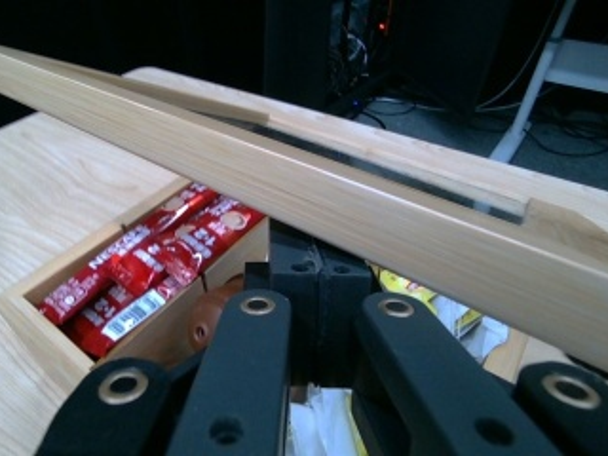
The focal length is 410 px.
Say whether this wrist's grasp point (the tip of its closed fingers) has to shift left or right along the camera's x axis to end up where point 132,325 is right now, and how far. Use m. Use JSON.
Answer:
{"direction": "left", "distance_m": 0.082}

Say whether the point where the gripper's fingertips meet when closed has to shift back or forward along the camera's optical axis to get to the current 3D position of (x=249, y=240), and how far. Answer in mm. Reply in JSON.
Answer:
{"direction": "forward", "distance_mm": 135}

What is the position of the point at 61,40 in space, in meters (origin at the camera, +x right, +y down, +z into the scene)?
(-0.670, -0.519, 1.083)

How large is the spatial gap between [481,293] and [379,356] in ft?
0.069

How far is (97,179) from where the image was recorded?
0.412m

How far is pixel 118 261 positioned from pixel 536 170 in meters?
1.666

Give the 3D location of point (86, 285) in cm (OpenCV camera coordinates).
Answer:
(-11.8, 3.1, 21.4)

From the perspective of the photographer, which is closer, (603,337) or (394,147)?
(603,337)

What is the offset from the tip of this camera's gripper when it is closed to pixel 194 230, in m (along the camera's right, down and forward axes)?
(-0.062, -0.005, 0.121)

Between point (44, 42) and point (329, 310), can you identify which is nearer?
point (329, 310)

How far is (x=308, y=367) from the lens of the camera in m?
0.084

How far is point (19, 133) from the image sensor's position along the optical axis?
19.05 inches

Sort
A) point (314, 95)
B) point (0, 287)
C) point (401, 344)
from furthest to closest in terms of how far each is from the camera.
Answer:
1. point (314, 95)
2. point (0, 287)
3. point (401, 344)

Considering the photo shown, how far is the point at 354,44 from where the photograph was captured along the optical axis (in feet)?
5.709

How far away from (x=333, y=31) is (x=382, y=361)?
5.619 ft

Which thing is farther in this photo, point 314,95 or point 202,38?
point 314,95

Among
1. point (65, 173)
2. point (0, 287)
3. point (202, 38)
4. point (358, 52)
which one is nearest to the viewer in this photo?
point (0, 287)

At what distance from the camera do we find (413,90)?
200.5 centimetres

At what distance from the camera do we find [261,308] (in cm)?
7.3

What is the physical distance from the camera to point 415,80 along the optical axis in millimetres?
1806

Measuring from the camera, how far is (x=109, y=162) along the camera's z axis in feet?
1.430

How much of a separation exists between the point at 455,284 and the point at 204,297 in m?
0.149

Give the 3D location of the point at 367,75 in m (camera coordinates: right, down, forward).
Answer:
(0.278, -0.678, 1.855)

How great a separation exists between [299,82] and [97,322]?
4.827 ft

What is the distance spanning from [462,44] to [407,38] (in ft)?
1.061

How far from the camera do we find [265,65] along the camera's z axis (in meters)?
1.537

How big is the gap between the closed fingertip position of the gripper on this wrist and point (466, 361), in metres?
0.058
